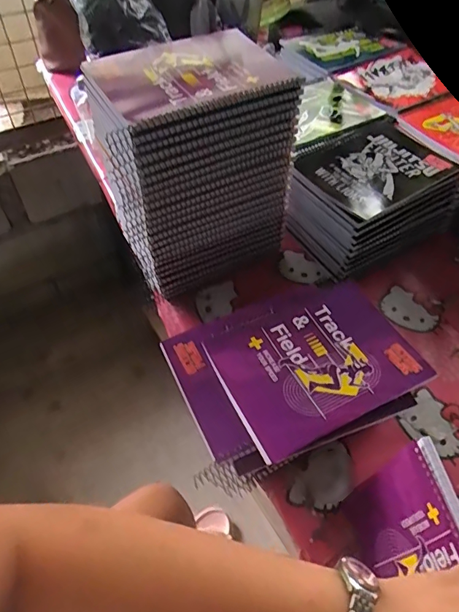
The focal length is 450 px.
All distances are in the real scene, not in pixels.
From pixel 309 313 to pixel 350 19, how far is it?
956 millimetres

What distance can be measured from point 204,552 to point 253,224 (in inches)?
16.55

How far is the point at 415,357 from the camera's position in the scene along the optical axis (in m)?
0.48

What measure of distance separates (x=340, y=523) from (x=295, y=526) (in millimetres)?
46

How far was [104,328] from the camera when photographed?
1.43 meters

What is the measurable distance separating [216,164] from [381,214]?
0.24 m

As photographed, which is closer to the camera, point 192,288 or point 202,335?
point 202,335

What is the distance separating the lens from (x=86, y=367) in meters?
1.34

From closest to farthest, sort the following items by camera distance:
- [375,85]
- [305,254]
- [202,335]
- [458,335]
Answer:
[202,335], [458,335], [305,254], [375,85]

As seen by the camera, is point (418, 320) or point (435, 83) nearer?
point (418, 320)

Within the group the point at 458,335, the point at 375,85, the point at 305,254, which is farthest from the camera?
the point at 375,85

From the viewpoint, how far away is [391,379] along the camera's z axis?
0.47 m

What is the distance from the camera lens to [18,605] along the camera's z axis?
0.23 m

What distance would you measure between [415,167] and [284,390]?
39.7 cm

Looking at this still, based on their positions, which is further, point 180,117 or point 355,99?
point 355,99

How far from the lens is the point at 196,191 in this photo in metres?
0.52

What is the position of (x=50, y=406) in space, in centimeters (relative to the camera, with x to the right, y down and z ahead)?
(-51.8, 29.1, 130.5)

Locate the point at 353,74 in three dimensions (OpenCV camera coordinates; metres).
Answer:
(0.222, -0.417, 0.814)

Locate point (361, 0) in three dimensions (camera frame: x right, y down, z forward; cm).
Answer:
(32.3, -74.7, 110.5)

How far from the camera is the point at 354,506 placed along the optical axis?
44.7cm

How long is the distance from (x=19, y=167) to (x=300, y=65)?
0.75 m

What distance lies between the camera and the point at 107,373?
1340 millimetres

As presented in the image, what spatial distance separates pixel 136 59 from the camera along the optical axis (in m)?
0.54
